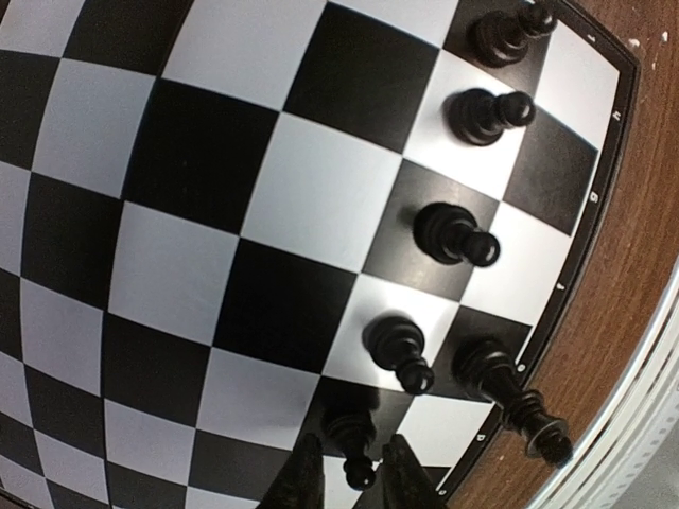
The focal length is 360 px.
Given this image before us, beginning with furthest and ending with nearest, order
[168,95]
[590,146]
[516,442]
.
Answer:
[516,442] → [590,146] → [168,95]

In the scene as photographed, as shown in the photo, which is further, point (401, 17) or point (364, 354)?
point (364, 354)

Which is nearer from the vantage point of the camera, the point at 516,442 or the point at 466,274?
the point at 466,274

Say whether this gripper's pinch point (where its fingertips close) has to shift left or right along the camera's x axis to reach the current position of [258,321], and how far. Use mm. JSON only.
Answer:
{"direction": "left", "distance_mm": 25}

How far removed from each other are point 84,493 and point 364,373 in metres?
0.13

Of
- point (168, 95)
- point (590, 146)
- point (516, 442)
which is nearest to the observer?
point (168, 95)

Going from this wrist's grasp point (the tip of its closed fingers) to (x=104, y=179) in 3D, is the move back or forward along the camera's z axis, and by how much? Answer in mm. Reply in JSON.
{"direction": "back", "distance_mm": 19}

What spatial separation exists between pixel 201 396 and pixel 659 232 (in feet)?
0.68

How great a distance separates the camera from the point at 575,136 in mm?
92

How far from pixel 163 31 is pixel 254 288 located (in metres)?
0.07

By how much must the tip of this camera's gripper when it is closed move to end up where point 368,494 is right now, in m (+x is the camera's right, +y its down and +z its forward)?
(0.006, 0.034, 0.023)

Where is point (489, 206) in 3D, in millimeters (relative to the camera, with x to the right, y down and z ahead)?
(39, -16, 93)

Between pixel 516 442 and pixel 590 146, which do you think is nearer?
pixel 590 146

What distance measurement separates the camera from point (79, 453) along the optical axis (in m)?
0.09

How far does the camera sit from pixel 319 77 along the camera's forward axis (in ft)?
0.25

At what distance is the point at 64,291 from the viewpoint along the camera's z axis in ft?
0.26

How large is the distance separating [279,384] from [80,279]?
6.4 cm

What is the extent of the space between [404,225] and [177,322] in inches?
2.57

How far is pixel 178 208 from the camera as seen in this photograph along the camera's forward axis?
0.08 meters

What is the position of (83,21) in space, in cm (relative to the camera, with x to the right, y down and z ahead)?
(-7.0, -6.4, 6.1)

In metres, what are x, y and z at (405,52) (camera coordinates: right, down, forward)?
(0.014, -0.053, 0.078)

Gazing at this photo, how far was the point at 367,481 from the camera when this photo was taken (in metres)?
0.08

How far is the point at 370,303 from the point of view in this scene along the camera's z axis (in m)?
0.09

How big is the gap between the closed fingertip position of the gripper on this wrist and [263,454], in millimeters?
32

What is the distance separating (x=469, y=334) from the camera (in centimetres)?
10.3

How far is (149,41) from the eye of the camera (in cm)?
6.7

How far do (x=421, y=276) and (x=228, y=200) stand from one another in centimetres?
5.3
